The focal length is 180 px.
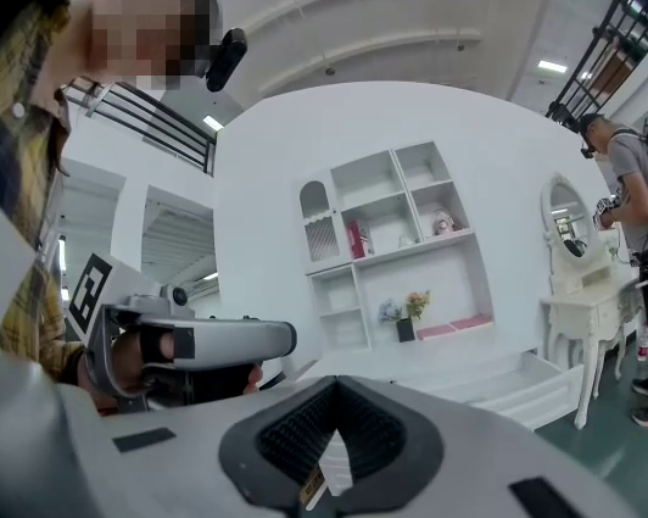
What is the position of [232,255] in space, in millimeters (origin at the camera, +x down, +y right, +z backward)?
(-47, -873, -1678)

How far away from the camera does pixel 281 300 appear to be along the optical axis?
138.8 cm

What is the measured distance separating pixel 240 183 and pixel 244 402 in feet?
6.865

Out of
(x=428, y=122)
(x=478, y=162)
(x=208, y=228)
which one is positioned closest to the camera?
(x=478, y=162)

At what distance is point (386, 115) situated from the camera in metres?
1.310

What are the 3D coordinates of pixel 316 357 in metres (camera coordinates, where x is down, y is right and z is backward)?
(0.708, -0.066, -1.210)

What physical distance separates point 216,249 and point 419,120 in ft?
7.191

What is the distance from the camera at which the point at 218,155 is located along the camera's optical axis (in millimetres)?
2096

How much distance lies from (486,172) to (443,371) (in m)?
1.344

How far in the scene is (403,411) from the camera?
0.053 metres

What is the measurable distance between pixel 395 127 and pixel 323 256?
1202 mm

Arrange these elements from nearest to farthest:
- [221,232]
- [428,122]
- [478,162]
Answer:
[478,162], [428,122], [221,232]

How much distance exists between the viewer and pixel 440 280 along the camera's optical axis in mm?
1009

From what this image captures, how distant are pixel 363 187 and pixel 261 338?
135.3 centimetres

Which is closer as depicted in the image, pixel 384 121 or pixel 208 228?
pixel 384 121

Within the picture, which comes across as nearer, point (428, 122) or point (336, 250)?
point (336, 250)

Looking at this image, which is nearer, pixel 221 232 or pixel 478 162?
pixel 478 162

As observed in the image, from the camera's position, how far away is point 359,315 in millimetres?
1155

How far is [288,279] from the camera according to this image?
1.393 m

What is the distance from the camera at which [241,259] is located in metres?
1.618

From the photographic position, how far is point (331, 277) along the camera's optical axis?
1.201 metres

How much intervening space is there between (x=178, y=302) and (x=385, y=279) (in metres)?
1.132

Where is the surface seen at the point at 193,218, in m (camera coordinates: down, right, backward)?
(-0.535, -1.640, -2.084)
